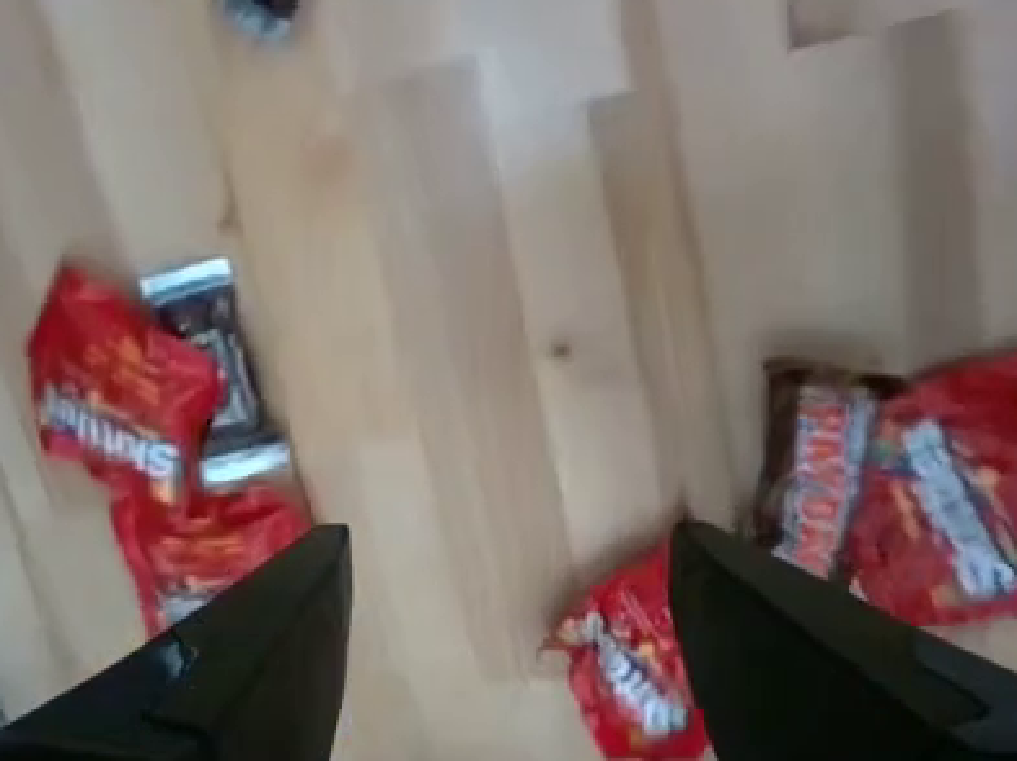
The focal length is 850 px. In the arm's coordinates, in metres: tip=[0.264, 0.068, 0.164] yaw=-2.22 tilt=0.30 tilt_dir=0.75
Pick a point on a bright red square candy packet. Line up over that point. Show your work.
Bright red square candy packet: at (969, 534)
Spot straight below the gripper: (644, 329)
Gap right in the picture ~ 0.102 m
Gap up in the picture ~ -0.056 m
Picture right, in the arm's axes = (cos(yaw), sin(yaw)) = (cos(-2.22), sin(-2.22)) = (-0.605, -0.797)
Picture up, in the arm's axes = (-sin(yaw), cos(yaw)) = (0.797, -0.605)
Move = gap right * picture right + gap up * picture up = 0.102 * (-0.605, -0.797) + (-0.056) * (0.797, -0.605) = (-0.106, -0.047) m
Target = tip + move = (0.264, 0.068) + (-0.106, -0.047) = (0.158, 0.021) m
Length of the move = sqrt((-0.106)**2 + (-0.047)**2) = 0.116 m
Lined up already (within 0.02 m)? 0.116 >= 0.02, so no
